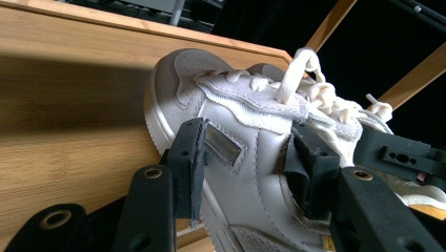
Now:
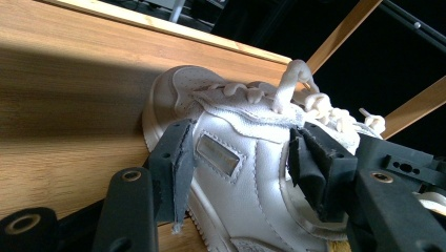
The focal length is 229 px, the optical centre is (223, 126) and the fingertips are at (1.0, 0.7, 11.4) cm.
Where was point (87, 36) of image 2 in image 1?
[90, 42]
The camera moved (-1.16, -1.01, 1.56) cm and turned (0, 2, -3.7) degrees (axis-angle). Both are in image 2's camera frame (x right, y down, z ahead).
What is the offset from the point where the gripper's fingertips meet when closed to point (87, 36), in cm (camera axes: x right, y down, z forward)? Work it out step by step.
Same point in image 1: (90, 42)
Lens distortion: small
Without the rotation = (90, 42) rotated by (0, -2, 3.7) degrees = (85, 31)
Shift in y = 31 - 36 = -5 px, too small to triangulate
Depth by eye ≈ 17.7 cm
Right of the camera = (x - centre x) × depth / focal length = (87 - 223) × 17.7 / 229 = -10.5 cm
Down from the camera = (y - centre y) × depth / focal length = (36 - 126) × 17.7 / 229 = -7.0 cm
From the fingertips = (right, down, depth) - fingertips = (-10.5, -7.0, 17.7) - (1.0, 0.7, 11.4) = (-11.5, -7.7, 6.3) cm
Between the fingers? no
